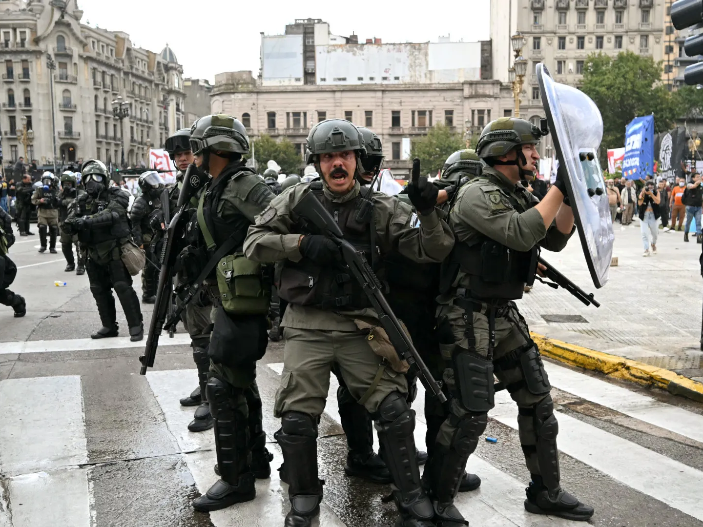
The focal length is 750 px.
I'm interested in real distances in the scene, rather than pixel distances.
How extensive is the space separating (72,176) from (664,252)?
12.5 m

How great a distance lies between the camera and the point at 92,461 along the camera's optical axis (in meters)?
4.72

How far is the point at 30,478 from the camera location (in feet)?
14.6

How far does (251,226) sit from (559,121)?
5.28 ft

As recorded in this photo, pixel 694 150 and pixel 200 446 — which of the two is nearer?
pixel 200 446

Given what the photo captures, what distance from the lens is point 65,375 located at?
6.92m

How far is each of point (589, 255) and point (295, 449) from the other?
167cm

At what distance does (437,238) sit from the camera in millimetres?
3549

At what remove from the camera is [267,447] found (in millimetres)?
4978

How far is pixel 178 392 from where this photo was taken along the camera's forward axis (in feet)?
20.6

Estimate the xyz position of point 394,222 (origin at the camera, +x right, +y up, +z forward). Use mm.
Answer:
(214, 204, 3686)

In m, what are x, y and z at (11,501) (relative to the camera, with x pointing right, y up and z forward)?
(-1.85, -1.30, 4.13)

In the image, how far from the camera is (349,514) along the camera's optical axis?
3.90 meters

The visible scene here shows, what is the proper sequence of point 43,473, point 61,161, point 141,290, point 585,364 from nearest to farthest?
1. point 43,473
2. point 585,364
3. point 141,290
4. point 61,161

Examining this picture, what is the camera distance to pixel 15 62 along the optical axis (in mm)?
79505

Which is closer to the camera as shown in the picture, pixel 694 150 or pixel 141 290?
pixel 141 290

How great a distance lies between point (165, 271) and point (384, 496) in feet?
6.03

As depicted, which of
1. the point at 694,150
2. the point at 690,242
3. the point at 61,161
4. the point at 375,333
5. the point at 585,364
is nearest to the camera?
the point at 375,333

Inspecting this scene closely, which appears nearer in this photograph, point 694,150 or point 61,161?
point 694,150

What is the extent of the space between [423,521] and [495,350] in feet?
3.04

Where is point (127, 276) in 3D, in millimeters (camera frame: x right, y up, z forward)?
(-2550, -148, 8619)

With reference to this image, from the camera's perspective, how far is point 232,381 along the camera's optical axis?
4023 mm

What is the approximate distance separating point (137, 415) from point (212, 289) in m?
1.78
